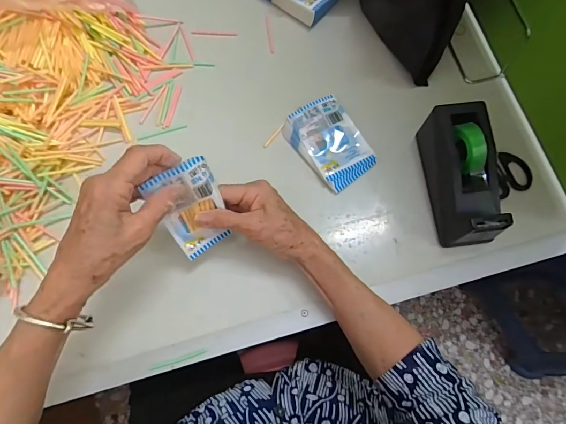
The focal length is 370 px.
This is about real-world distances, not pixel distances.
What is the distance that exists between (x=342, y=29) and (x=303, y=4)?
0.061 meters

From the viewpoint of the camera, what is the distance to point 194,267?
42.8 centimetres

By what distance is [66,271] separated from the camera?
28.1 centimetres

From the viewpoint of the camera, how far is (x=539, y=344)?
0.986 meters

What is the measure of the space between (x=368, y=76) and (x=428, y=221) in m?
0.209

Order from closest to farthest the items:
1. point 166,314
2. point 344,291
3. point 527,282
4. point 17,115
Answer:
1. point 344,291
2. point 166,314
3. point 17,115
4. point 527,282

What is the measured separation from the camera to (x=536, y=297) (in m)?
1.064

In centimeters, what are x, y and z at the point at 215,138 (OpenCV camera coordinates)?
(-8.6, -9.5, 47.8)

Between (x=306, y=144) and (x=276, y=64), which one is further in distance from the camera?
(x=276, y=64)

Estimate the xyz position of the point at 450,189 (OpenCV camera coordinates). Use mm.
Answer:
(184, -25, 395)

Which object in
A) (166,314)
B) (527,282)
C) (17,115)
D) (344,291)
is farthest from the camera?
(527,282)

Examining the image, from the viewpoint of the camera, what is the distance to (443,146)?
1.312 feet

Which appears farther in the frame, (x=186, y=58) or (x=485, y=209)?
(x=186, y=58)

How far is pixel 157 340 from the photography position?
1.348 ft

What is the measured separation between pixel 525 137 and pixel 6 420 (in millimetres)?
594

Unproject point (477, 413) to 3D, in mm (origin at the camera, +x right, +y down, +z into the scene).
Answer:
(170, 176, 310)

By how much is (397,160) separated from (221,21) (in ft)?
1.040

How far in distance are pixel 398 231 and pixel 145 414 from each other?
44.5cm

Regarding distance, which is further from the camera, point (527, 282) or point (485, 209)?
point (527, 282)

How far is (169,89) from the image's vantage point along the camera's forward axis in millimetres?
499

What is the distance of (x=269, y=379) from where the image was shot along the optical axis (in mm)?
472

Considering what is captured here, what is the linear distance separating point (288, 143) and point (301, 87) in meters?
0.091

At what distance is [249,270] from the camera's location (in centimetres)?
42.8
